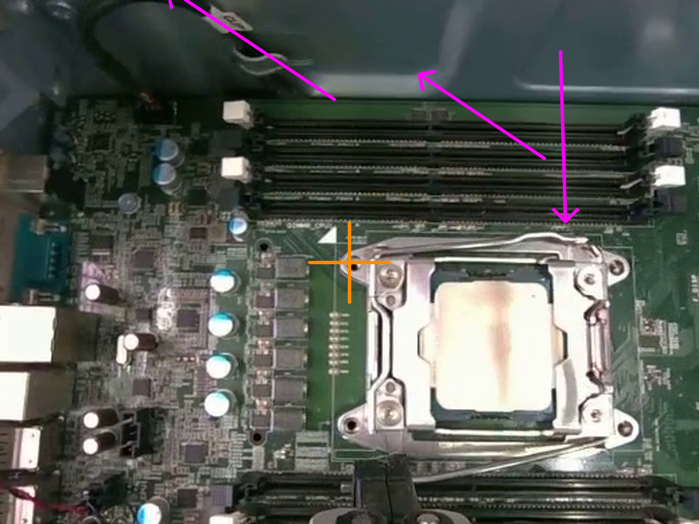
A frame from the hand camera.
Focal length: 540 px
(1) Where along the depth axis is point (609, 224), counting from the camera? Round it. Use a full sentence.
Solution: From the viewpoint of this photo, point (609, 224) is 19cm away.
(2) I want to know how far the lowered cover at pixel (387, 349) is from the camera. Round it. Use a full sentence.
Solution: From the look of it, the lowered cover at pixel (387, 349) is 18cm from the camera.
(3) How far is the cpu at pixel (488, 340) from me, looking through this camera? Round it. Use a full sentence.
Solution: Along the camera's viewing axis, the cpu at pixel (488, 340) is 18cm out.
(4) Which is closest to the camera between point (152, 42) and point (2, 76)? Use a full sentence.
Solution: Out of point (152, 42) and point (2, 76), closest to the camera is point (2, 76).
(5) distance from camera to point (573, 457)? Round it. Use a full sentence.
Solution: Looking through the camera, point (573, 457) is about 18cm away.
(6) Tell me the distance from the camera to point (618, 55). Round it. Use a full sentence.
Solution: From where the picture was taken, point (618, 55) is about 17cm away.
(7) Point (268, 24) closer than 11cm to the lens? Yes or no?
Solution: no
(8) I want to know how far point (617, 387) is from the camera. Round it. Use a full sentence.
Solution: Along the camera's viewing axis, point (617, 387) is 18cm out.
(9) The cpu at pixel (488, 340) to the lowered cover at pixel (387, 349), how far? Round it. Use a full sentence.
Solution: Taking depth into account, the cpu at pixel (488, 340) and the lowered cover at pixel (387, 349) are 3cm apart.
